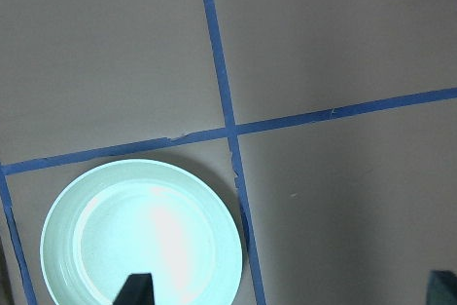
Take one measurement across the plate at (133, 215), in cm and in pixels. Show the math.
Physical size ≈ 19.8 cm
Opposite edges: (45, 219), (238, 284)
Apparent size = √((238 − 45)² + (284 − 219)²) = 204 px
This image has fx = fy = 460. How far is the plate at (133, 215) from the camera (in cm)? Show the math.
Distance = focal length × physical size ÷ apparent size = 460 × 19.8 ÷ 204 = 44.6 cm
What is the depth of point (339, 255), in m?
0.465
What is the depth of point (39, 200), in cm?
46.0
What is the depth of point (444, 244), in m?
0.461
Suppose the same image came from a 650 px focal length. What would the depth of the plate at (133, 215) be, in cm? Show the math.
Distance = focal length × physical size ÷ apparent size = 650 × 19.8 ÷ 204 = 63.1 cm
